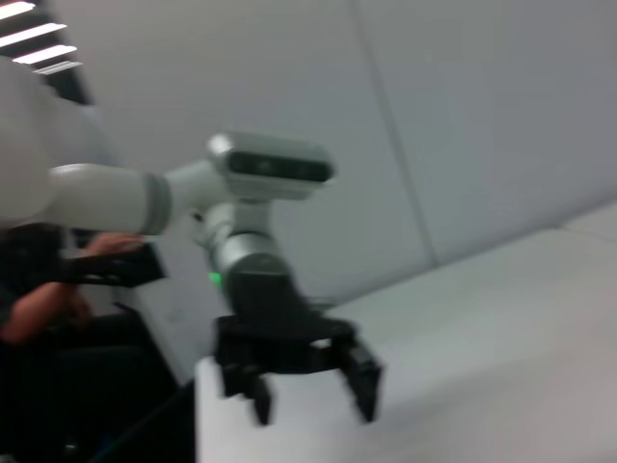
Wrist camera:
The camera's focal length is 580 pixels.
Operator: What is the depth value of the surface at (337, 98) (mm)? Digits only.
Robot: 880
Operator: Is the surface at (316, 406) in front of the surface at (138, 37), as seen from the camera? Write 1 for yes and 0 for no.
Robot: 1
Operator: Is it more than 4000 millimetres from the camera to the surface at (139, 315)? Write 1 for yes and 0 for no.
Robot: 0
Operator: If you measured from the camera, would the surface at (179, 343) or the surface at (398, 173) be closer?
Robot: surface at (398, 173)
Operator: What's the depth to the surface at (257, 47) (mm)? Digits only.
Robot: 848
